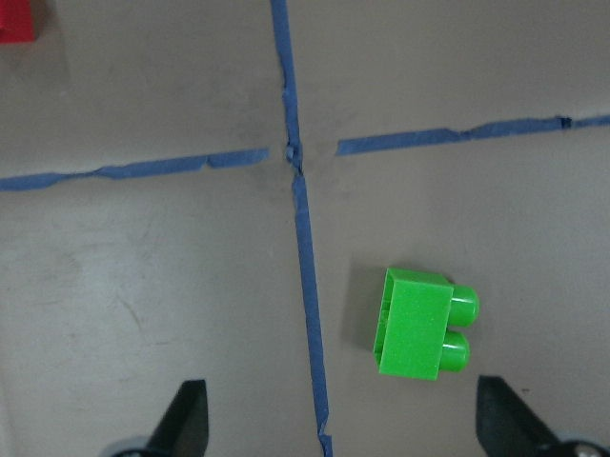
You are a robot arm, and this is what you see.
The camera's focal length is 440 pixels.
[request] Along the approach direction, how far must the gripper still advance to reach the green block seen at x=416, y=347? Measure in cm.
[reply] 11.8 centimeters along the approach axis.
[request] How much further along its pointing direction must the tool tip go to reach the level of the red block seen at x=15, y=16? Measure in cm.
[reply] Around 13.0 centimeters to go.
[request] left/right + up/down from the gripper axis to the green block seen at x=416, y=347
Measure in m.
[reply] Move the gripper 0.057 meters to the right and 0.031 meters down.
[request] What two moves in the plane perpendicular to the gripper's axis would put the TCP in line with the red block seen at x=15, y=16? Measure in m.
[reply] To line the gripper up with the red block seen at x=15, y=16 in its own frame, it should move 0.192 meters to the left and 0.175 meters up.
